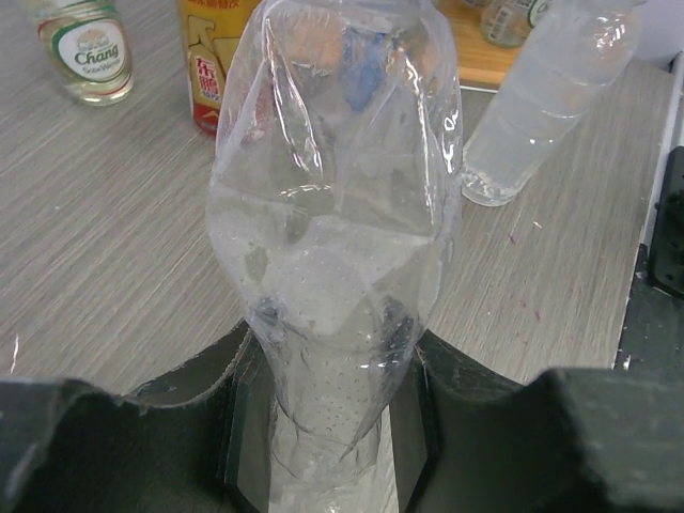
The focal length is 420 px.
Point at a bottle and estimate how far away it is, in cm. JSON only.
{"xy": [583, 43], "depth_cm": 24.9}
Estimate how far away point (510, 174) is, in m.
0.35
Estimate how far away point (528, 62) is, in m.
0.28
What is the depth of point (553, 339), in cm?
33.4
